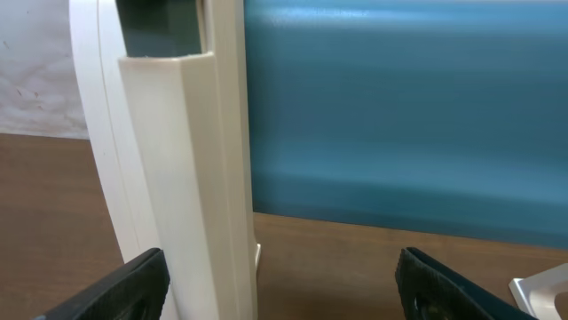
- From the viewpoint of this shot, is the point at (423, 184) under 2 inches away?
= Nope
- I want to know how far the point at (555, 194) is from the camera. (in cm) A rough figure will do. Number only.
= 9
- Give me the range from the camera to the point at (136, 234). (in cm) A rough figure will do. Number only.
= 12
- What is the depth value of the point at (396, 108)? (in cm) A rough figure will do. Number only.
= 9
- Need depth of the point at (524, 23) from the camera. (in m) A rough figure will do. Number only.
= 0.07
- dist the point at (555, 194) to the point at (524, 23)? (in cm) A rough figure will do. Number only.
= 5
